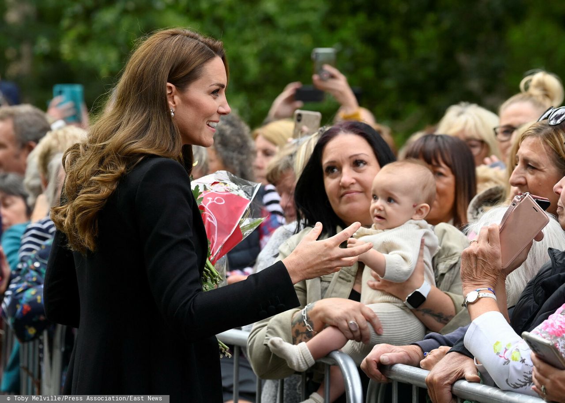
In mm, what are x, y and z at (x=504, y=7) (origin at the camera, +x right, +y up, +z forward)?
(3513, 3070, 25109)

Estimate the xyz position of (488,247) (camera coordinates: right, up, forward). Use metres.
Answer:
(0.74, -0.17, 5.73)

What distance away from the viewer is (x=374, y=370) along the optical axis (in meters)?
6.30

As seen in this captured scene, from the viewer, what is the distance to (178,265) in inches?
201

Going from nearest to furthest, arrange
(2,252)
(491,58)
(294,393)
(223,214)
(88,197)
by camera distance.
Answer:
(88,197), (223,214), (294,393), (2,252), (491,58)

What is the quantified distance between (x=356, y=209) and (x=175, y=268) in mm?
2861

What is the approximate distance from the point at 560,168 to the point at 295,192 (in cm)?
204

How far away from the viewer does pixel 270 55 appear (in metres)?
27.5

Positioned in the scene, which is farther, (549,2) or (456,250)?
(549,2)

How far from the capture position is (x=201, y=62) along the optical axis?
19.2 feet

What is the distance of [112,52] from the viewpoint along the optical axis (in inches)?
1056

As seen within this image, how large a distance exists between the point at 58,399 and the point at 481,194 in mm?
3871

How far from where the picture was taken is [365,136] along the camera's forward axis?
816 cm

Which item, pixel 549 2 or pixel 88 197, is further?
pixel 549 2

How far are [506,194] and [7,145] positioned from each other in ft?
22.4

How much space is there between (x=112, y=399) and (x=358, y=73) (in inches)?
937

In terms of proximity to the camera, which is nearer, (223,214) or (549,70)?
(223,214)

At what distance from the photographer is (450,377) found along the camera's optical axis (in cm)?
558

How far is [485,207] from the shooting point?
8109 millimetres

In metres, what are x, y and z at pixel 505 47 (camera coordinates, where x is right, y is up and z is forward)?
(3.75, 2.58, 26.70)

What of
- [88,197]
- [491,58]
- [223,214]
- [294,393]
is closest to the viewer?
[88,197]

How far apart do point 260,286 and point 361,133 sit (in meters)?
3.01

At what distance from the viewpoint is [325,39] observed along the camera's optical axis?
90.6 feet
